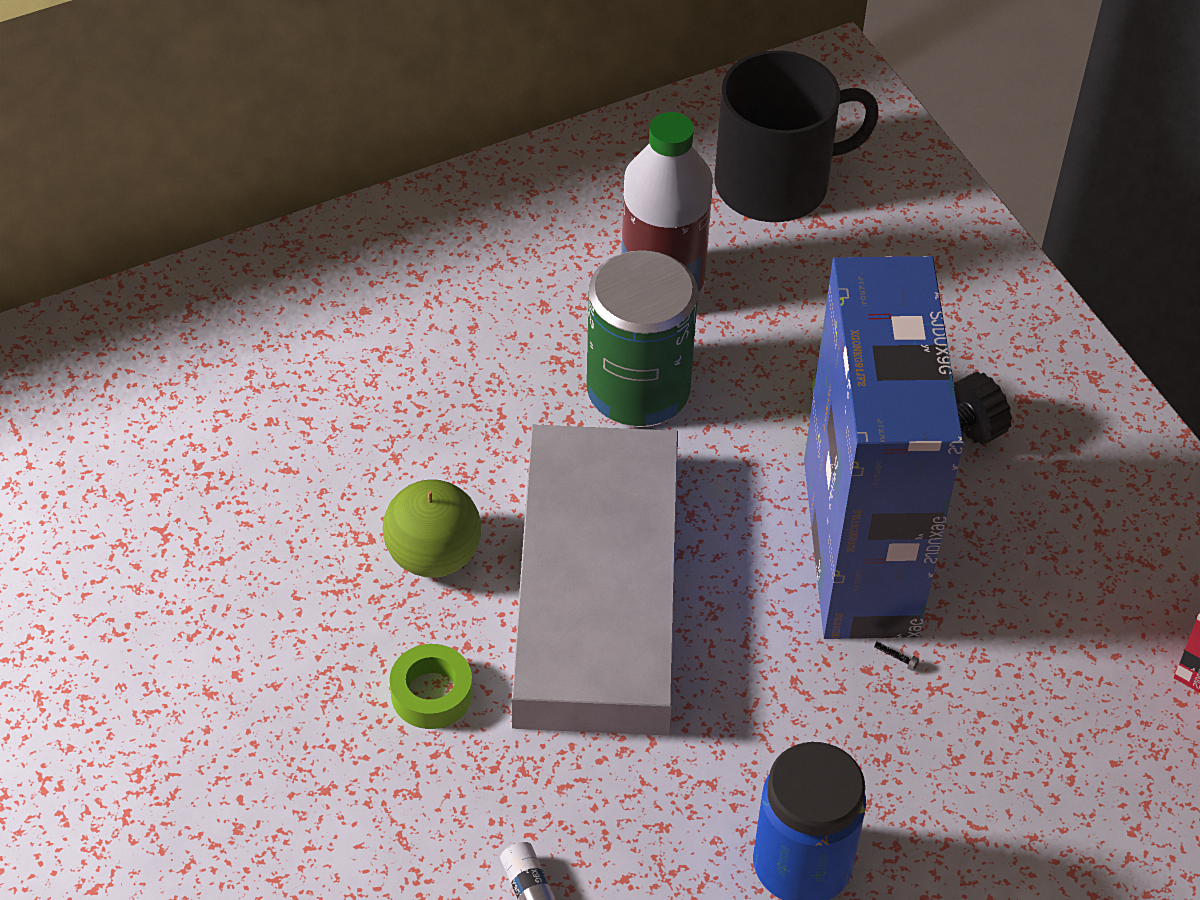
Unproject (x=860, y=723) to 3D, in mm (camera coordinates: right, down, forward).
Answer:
(168, 176, 1530)

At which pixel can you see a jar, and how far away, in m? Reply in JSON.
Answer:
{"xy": [809, 822], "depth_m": 1.371}

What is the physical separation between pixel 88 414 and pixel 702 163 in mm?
465

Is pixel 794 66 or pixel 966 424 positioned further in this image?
pixel 794 66

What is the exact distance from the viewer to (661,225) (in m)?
1.66

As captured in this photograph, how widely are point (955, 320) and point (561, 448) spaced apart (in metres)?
0.33

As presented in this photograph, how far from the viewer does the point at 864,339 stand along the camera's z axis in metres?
1.45

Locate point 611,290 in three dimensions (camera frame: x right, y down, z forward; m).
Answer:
(0.008, -0.108, 1.606)

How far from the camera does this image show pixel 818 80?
69.98 inches

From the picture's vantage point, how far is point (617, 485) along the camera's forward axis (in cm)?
159.7

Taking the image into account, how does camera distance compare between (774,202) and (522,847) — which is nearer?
(522,847)

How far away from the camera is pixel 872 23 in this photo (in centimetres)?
331.2

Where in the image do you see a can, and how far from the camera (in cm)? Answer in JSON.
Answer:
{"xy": [641, 337], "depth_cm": 159.3}

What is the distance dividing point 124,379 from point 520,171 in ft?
1.14

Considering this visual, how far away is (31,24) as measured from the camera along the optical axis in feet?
5.08

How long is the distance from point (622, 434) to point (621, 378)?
0.04m

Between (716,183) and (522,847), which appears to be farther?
(716,183)

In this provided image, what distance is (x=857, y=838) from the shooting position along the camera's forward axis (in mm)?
1409

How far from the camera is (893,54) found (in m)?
3.27
